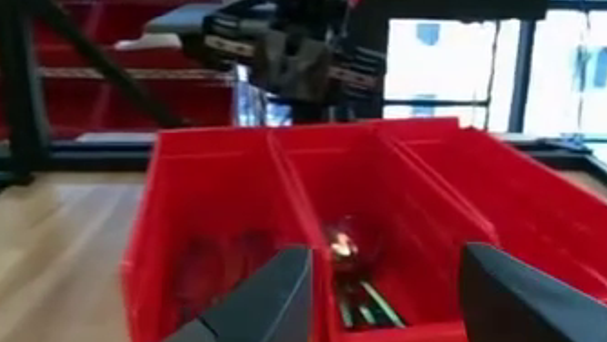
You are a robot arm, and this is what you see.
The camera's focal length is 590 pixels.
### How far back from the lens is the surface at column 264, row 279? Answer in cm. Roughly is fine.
Approx. 9 centimeters.

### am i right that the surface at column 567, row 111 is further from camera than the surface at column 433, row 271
Yes.

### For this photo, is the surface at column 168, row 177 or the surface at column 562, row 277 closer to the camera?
The surface at column 562, row 277.

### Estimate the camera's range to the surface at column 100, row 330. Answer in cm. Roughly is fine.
Approx. 42 centimeters.

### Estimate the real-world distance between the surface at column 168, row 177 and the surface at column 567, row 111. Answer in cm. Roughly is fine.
Approx. 327 centimeters.

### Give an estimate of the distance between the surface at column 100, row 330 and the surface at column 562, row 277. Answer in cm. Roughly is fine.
Approx. 33 centimeters.

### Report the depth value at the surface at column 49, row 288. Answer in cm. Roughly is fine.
Approx. 48 centimeters.

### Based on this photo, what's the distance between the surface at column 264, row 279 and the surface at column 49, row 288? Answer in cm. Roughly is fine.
Approx. 44 centimeters.

